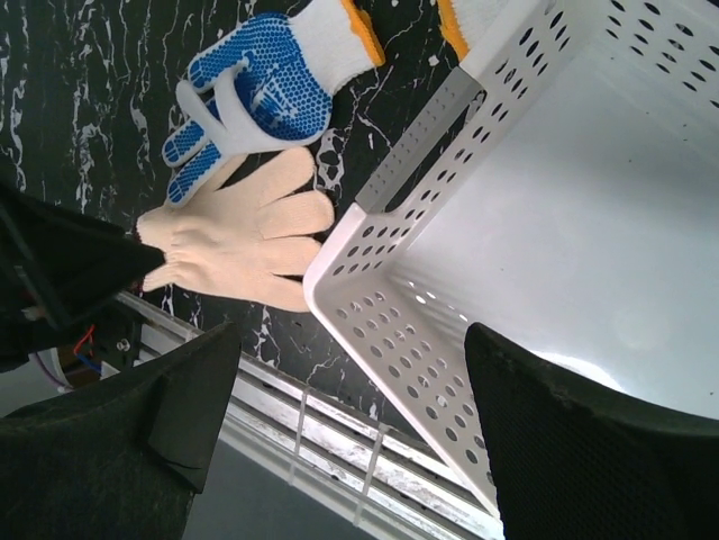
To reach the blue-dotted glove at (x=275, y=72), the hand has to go left.
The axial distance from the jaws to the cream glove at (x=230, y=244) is 18 centimetres.
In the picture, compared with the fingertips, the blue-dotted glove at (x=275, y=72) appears higher.
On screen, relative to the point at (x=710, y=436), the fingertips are higher.
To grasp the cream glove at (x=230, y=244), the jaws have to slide left.
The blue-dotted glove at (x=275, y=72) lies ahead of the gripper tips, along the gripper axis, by 24 centimetres.
